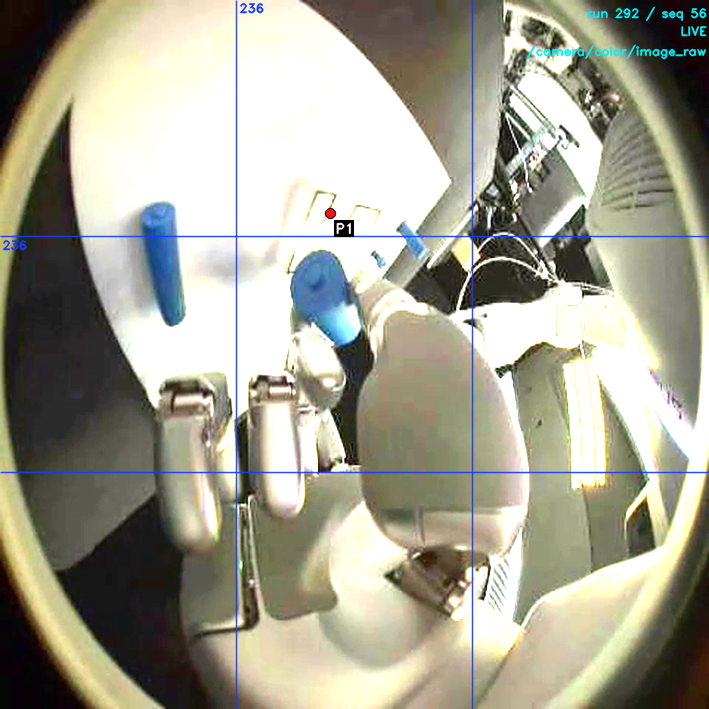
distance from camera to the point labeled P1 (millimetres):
118
